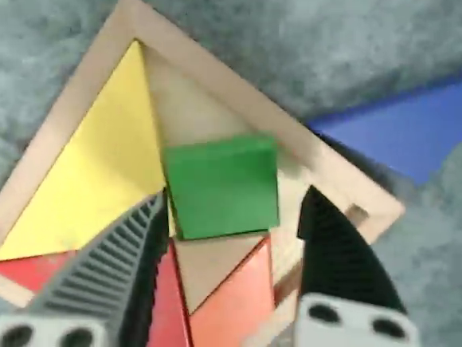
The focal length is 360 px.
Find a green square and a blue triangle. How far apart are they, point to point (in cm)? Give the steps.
Green square: pixel (223, 188), depth ≈ 11.7 cm
Blue triangle: pixel (406, 128), depth ≈ 10.8 cm
Offset in the image plane ≈ 5.7 cm
Depth offset = 11.7 - 10.8 = 0.9 cm
Distance = √(offset in the image plane² + depth offset²) = √(5.7² + 0.9²) = 5.8 cm
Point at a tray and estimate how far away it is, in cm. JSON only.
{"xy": [207, 72], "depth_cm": 10.3}
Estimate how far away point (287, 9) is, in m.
0.099
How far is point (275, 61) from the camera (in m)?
0.106
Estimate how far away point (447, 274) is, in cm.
13.7
